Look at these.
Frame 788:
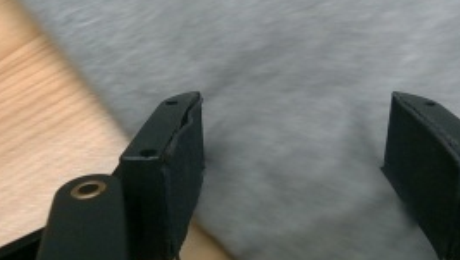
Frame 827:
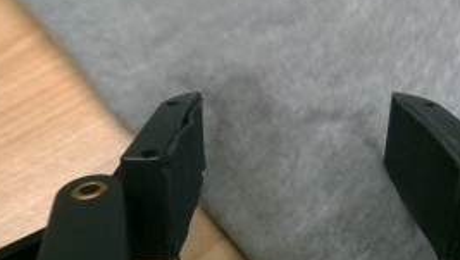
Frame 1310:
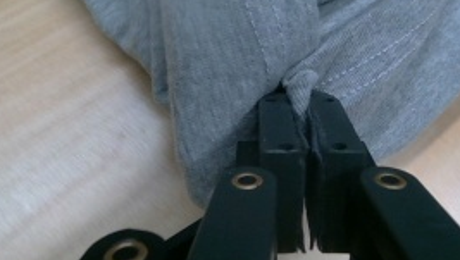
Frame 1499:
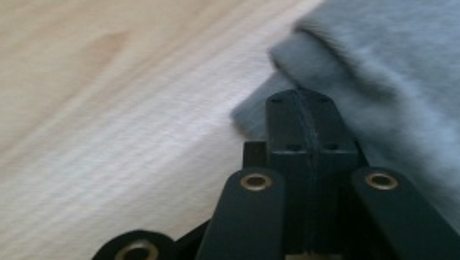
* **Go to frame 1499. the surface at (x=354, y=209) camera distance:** 7.0cm.
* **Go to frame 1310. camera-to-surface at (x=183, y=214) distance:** 12.5cm.
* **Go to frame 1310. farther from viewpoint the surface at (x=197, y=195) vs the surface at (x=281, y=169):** The surface at (x=197, y=195).
